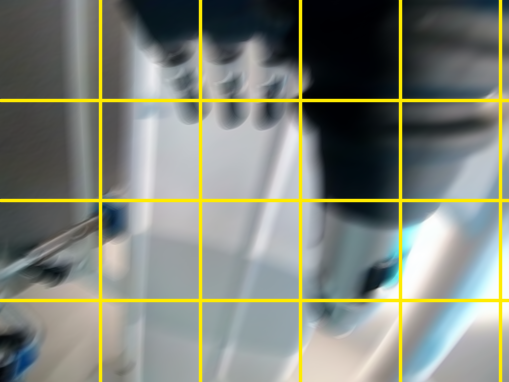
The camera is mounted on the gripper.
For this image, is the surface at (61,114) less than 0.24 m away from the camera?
no

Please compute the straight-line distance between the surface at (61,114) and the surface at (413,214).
0.707 m

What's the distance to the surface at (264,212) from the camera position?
0.188 m

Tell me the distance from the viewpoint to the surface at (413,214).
0.062 m

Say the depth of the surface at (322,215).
0.074 m

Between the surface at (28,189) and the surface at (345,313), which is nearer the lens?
the surface at (345,313)

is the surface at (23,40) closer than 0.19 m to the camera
no

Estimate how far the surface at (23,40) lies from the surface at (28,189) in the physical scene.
0.293 m

